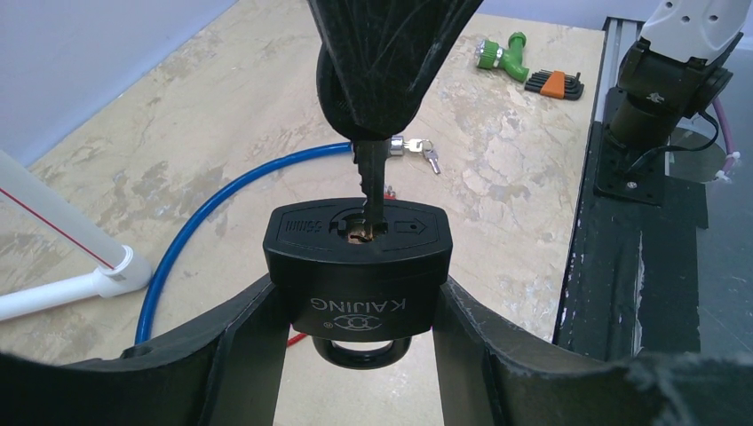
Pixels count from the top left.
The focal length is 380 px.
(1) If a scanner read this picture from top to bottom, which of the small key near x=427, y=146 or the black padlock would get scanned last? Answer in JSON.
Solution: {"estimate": "the black padlock"}
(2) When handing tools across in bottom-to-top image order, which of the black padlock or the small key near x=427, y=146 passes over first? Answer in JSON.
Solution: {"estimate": "the black padlock"}
